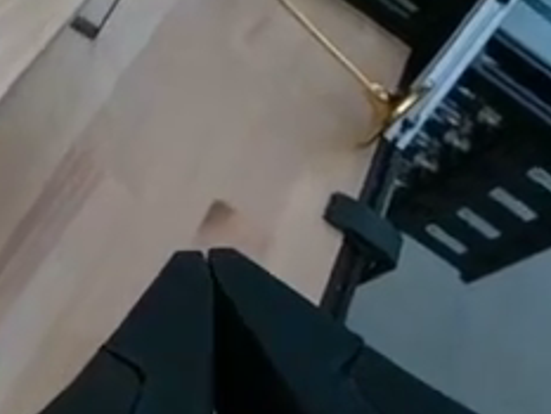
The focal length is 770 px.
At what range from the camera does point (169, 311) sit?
0.084m

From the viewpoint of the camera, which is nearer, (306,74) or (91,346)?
(91,346)

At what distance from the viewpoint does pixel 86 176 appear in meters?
0.456

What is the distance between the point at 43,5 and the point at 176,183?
198mm

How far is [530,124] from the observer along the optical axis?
709mm

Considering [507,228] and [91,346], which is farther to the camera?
[507,228]

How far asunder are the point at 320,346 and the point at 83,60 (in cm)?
44.9

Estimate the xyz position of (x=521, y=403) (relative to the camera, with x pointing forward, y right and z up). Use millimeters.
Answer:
(1768, 499, -407)

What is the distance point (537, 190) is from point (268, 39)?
0.994 feet

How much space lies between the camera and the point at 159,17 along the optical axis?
544mm

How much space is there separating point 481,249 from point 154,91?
0.432 meters

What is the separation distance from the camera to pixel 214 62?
553mm

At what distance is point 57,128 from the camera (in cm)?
46.0

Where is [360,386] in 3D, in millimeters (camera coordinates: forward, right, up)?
(70, 7, -15)

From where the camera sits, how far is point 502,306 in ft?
6.125

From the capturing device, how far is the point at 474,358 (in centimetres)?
175.4

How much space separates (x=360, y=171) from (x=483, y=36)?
14.3cm

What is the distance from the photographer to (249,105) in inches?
21.78

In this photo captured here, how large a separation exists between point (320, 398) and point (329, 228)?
1.565ft

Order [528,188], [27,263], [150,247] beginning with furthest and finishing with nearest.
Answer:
[528,188] > [150,247] > [27,263]

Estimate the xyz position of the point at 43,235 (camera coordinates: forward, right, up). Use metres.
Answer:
(0.425, -0.133, -0.017)

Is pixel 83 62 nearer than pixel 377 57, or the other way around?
pixel 83 62

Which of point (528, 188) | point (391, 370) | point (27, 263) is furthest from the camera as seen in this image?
point (528, 188)
